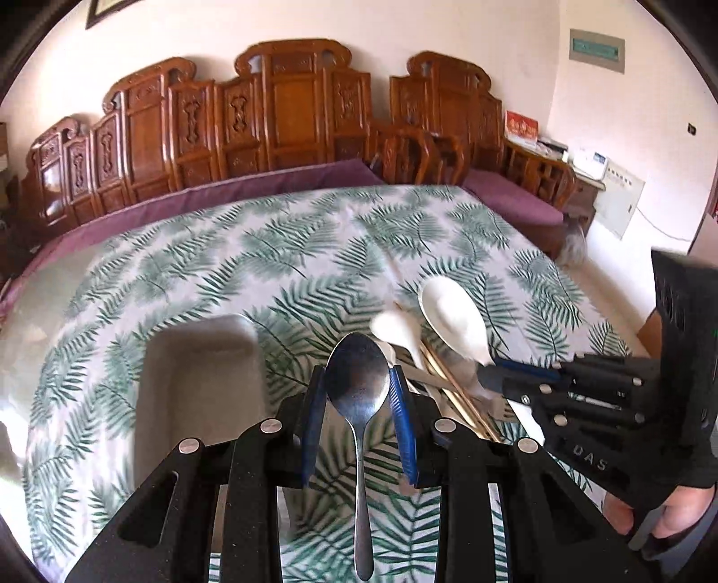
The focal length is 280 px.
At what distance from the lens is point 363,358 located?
5.08 inches

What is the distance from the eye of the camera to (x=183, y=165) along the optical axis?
93.4 cm

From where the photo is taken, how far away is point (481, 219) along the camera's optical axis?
0.56 metres

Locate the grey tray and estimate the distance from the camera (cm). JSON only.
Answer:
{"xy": [198, 386], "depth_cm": 24.4}

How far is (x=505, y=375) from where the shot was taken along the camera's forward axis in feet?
0.50

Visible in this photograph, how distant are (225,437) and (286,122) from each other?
1219mm

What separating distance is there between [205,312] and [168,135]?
1128 mm

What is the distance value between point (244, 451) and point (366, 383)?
6.9cm

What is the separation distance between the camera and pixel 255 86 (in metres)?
0.86

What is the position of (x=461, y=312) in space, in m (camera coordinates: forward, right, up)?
(0.178, 0.069, -0.005)

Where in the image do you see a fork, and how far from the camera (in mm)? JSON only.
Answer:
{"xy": [498, 411], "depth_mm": 243}

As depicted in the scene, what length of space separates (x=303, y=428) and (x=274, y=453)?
0.044ft

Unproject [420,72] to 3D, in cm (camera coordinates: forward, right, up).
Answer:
(98.1, 30.8, 115.4)

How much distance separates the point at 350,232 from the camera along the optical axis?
472 millimetres

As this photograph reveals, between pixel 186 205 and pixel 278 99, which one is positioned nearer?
pixel 186 205

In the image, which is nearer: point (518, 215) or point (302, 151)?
point (518, 215)

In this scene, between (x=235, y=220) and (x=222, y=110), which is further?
(x=222, y=110)

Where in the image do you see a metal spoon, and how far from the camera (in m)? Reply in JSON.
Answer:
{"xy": [358, 381], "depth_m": 0.126}

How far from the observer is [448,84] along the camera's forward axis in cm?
103.0

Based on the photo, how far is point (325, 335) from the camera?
0.31 meters
